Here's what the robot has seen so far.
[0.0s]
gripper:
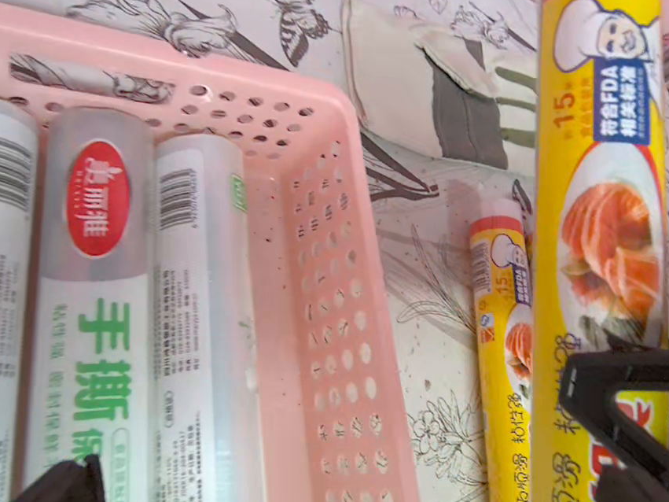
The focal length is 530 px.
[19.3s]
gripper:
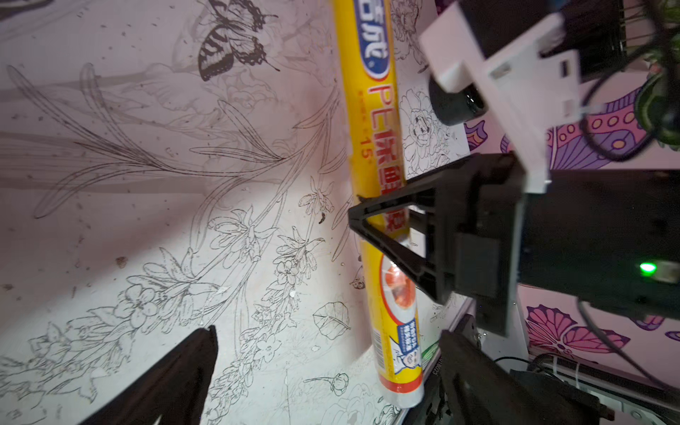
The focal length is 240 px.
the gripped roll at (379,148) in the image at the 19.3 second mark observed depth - 0.152 metres
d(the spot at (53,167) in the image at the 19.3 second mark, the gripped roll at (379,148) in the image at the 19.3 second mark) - 0.178 metres
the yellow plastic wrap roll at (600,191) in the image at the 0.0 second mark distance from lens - 0.154 metres
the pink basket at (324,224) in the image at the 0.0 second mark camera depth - 0.296 metres
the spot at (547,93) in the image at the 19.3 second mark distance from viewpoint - 0.100 metres
